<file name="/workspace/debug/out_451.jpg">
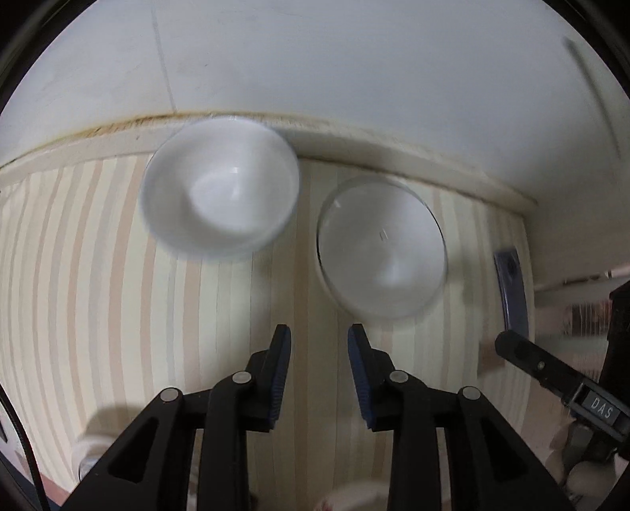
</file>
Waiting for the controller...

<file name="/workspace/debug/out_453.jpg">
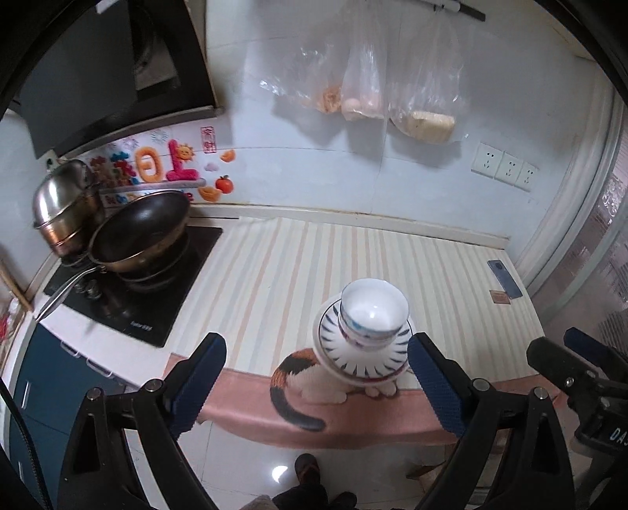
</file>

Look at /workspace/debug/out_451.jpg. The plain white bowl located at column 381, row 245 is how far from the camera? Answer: 9.5 inches
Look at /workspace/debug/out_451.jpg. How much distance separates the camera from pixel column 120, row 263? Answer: 7.0 inches
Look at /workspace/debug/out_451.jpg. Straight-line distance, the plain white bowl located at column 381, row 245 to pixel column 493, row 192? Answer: 9.7 inches
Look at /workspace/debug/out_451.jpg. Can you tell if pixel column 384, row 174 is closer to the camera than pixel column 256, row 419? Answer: no
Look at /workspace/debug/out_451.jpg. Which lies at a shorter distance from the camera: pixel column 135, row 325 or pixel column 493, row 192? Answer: pixel column 135, row 325
